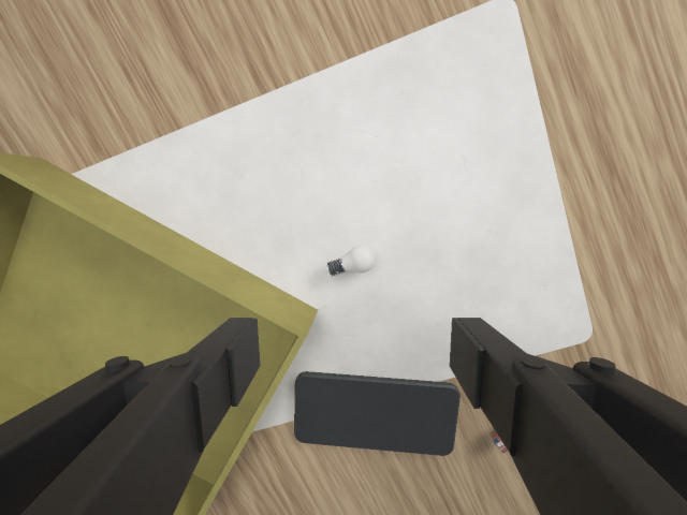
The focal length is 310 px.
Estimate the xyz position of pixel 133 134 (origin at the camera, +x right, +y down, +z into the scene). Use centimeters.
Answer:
(-18.3, -10.7, 27.1)

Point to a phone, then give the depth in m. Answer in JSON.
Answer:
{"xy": [376, 413], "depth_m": 0.294}

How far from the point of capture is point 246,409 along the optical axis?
308 millimetres

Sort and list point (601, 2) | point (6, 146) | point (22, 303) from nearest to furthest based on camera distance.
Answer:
point (601, 2) < point (6, 146) < point (22, 303)

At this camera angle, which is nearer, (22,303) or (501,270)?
(501,270)

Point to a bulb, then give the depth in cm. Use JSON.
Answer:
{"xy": [352, 261], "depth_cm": 25.5}

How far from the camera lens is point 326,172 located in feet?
0.869

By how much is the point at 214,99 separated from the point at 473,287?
0.901ft

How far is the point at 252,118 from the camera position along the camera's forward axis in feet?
0.857

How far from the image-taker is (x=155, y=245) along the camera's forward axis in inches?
9.43

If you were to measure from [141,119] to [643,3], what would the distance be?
15.87 inches

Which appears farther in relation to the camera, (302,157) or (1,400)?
(1,400)

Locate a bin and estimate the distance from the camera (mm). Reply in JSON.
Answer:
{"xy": [123, 303], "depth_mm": 296}

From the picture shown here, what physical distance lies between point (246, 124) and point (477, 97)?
7.45 inches

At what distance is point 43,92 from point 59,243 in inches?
5.16

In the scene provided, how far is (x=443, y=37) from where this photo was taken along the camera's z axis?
9.48 inches

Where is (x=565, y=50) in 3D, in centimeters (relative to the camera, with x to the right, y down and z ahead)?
(16.9, -15.8, 23.8)

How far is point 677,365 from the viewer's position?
275 millimetres

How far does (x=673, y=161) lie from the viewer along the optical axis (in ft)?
0.808

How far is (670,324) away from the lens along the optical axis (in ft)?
0.884
